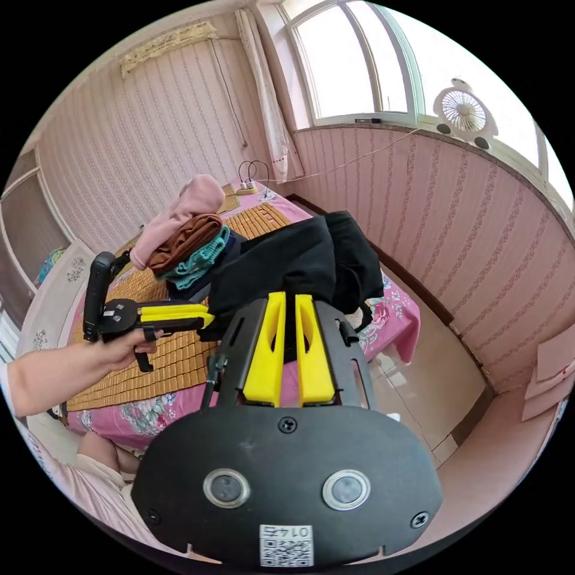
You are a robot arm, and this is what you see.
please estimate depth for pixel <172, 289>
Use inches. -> 24.7 in
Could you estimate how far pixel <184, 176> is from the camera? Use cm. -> 157.1 cm
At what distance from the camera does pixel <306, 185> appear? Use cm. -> 193.1 cm
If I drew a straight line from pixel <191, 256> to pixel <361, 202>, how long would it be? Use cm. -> 136.6 cm
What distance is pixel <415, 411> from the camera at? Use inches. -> 27.0 in
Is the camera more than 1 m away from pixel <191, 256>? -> No
